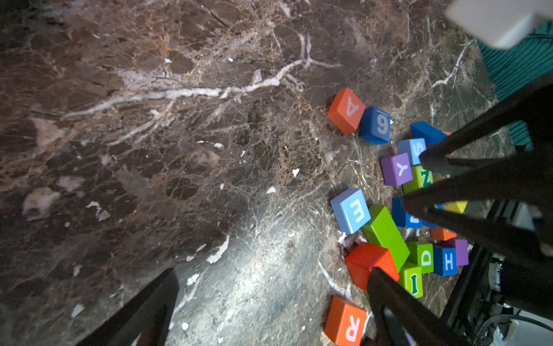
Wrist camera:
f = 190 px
Prompt: Which sits closer to the camera, pixel <501, 274> or pixel <116, 233>, in this frame? Answer in a sentence.
Response: Weighing pixel <501, 274> against pixel <116, 233> for camera distance, the nearer is pixel <116, 233>.

Prompt: Estimate the extra distance from the camera to pixel <454, 137> compared with pixel <56, 54>. Answer in a sentence.
Response: From the camera, pixel <454, 137> is more distant than pixel <56, 54> by 2.6 centimetres.

Prompt: How far are pixel <501, 274> and pixel <110, 230> from each other? Answer in a sentence.
Response: Measured point to point, pixel <501, 274> and pixel <110, 230> are 45.8 centimetres apart.

Prompt: Where along the depth axis is pixel <161, 224>, counting from the camera? Answer in a sentence.
Response: From where the picture was taken, pixel <161, 224> is about 12.6 centimetres away.

Prompt: From this vantage point, how far off is pixel <110, 230>? Answer in a sentence.
Response: Along the camera's viewing axis, pixel <110, 230> is 11.5 centimetres out.

Prompt: Let me know the depth of pixel <490, 94>. Answer in a sentence.
Response: Seen from the camera, pixel <490, 94> lies at a depth of 36.4 centimetres.

Prompt: Distance of pixel <116, 233> relative to pixel <56, 54>? Answer in a sentence.
Response: The segment joining pixel <56, 54> and pixel <116, 233> has a length of 10.3 centimetres.

